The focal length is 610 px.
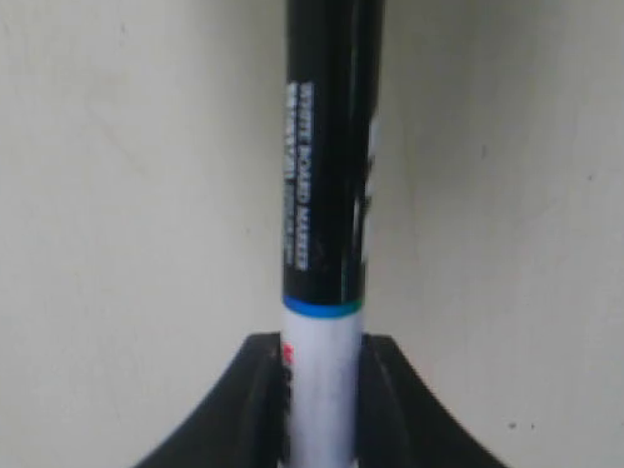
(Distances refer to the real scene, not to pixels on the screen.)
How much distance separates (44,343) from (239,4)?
0.398ft

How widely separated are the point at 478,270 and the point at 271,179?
0.059 m

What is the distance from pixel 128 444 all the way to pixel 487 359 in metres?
0.122

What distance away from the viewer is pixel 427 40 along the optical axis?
133mm

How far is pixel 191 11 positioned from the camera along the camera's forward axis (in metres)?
0.135

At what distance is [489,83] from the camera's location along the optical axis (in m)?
0.136

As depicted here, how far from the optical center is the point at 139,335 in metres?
0.186

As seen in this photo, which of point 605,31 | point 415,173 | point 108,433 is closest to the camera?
point 605,31

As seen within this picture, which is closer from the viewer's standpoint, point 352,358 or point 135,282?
point 352,358

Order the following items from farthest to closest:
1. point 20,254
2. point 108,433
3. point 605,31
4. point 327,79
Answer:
point 108,433 > point 20,254 > point 605,31 > point 327,79

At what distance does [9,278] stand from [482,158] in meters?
0.136

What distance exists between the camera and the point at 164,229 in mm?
166

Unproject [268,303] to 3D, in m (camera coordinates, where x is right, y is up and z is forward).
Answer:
(-0.012, -0.020, 0.174)

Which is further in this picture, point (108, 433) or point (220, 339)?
point (108, 433)

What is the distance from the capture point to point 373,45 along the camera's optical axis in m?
0.086

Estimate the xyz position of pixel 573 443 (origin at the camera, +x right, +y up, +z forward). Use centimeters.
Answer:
(7.9, -6.3, 18.9)

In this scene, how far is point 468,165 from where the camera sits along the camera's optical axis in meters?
0.147

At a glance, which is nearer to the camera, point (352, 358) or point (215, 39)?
point (352, 358)

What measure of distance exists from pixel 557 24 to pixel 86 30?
10.3 cm

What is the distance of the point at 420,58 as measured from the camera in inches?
5.32

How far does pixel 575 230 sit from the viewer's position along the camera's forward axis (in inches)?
6.01

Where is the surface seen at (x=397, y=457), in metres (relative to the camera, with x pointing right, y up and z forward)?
(0.011, -0.028, 0.078)

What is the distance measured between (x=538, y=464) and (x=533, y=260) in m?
0.076
